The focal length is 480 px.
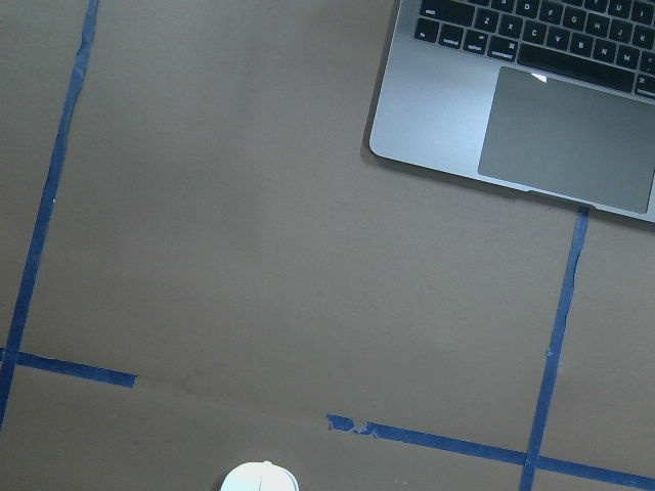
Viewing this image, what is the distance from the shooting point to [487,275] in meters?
0.364

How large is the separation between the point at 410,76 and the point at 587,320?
232mm

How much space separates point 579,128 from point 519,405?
218 millimetres

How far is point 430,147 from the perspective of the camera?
36.2 centimetres

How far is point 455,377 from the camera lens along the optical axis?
36.1cm

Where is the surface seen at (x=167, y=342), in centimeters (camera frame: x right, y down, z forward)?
(-11.8, 6.9, 35.1)

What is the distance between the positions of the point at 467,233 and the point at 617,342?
0.145 metres

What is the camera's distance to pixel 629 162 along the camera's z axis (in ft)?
1.209

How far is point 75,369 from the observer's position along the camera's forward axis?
34.7 cm

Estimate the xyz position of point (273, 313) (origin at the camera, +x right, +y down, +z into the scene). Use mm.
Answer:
(-40, 49, 355)

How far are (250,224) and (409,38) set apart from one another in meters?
0.187

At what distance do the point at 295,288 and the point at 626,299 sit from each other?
0.844ft

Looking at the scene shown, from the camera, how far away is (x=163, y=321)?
35.1cm

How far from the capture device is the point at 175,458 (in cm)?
34.9

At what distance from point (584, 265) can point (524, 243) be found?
0.050 metres

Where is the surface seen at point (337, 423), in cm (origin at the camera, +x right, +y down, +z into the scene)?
(0.7, 13.1, 35.6)

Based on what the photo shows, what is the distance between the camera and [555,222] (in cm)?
36.8

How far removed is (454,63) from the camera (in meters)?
0.363
